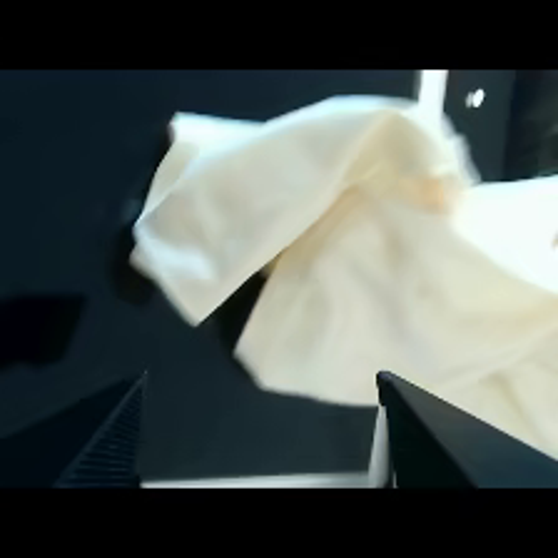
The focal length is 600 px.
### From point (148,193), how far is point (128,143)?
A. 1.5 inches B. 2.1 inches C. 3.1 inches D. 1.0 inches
D.

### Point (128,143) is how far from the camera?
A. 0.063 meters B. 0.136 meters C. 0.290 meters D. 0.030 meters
C.

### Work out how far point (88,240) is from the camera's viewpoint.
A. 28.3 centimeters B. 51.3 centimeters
A.

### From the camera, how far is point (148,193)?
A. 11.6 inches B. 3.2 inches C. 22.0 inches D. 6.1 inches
A.

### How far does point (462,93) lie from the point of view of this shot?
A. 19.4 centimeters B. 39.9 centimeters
B.

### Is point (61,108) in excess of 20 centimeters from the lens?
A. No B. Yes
B.

